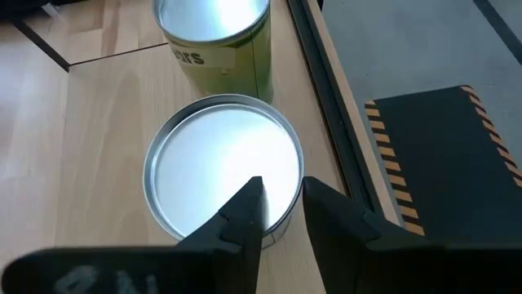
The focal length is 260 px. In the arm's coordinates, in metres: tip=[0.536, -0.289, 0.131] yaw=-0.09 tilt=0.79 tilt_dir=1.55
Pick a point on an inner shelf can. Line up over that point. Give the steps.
Inner shelf can: at (220, 163)
Spot straight below the gripper: (285, 191)
Gap right in the image ~ -0.028 m
Gap up in the image ~ 0.013 m
Image right, in the arm's axes = (cos(yaw), sin(yaw)) = (cos(-0.09), sin(-0.09)) = (0.996, -0.090)
Image up, in the arm's axes = (-sin(yaw), cos(yaw)) = (0.090, 0.996)
Move = gap right * image right + gap up * image up = -0.028 * (0.996, -0.090) + 0.013 * (0.090, 0.996) = (-0.027, 0.015) m
Goal = tip + move = (0.536, -0.289) + (-0.027, 0.015) = (0.509, -0.274) m
Length of the move = sqrt((-0.027)**2 + 0.015**2) = 0.031 m
Lined up to begin with (within 0.02 m)? 0.031 >= 0.02, so no
